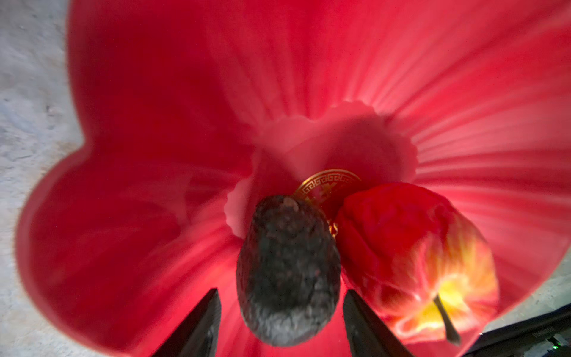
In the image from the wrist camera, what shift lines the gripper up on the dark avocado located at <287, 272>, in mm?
right by 2 millimeters, up by 15 millimeters
